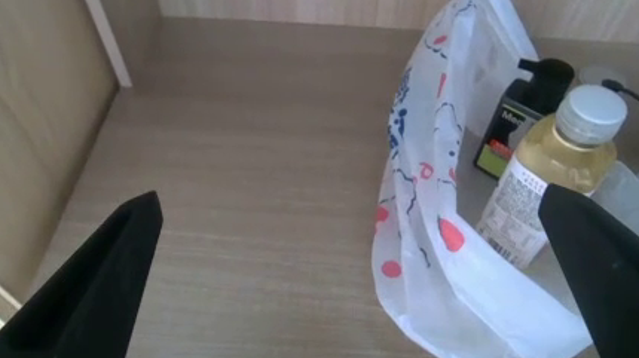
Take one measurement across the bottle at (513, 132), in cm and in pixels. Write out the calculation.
True span ≈ 12.8 cm
Edges: (491, 176), (552, 59)
Span in pixels = sqrt((552 - 491)^2 + (176 - 59)^2) = 132 px
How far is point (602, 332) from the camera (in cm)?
10.1
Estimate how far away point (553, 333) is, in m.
0.340
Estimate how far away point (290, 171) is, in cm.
51.3
